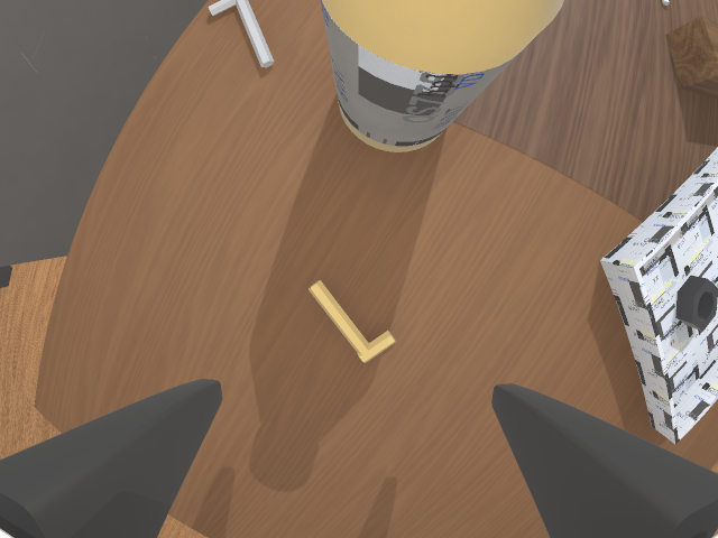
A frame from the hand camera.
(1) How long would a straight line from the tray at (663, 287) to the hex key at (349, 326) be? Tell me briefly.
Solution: roughly 20.5 cm
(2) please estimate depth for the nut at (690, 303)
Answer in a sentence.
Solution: I'd say 16.5 cm.
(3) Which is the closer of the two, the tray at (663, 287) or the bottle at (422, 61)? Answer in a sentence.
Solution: The bottle is in front.
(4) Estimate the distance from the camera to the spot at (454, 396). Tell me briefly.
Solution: Approximately 18.8 cm.
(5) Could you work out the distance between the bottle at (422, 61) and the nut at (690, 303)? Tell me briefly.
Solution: Approximately 23.5 cm.
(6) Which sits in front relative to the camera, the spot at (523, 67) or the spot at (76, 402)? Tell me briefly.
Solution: The spot at (523, 67), it seems.
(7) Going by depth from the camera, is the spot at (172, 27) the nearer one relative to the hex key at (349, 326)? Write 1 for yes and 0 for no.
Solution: 0
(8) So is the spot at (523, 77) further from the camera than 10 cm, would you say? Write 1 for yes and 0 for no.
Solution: 1
